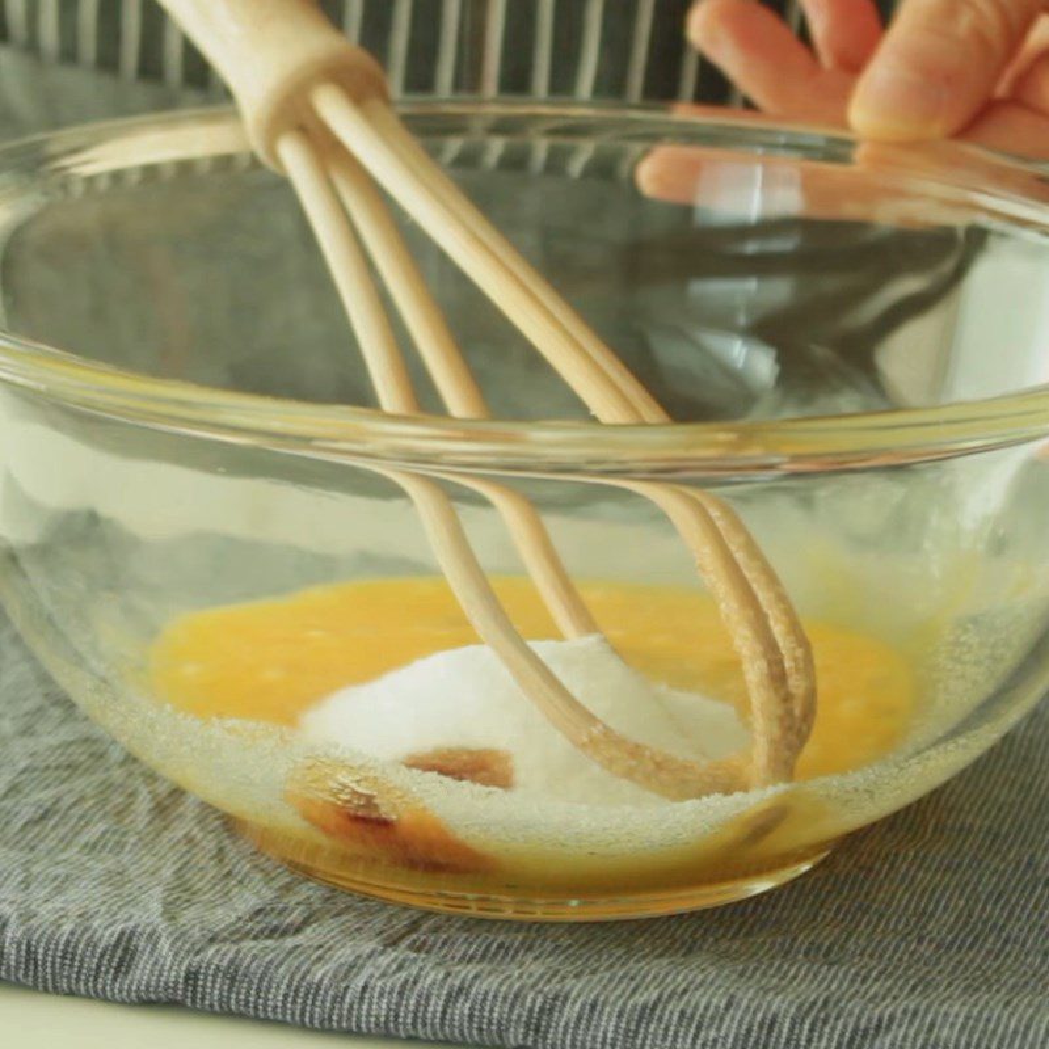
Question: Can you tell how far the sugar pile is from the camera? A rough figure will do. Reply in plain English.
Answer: 20 inches.

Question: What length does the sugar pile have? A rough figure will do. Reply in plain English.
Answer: Estimated 3 inches.

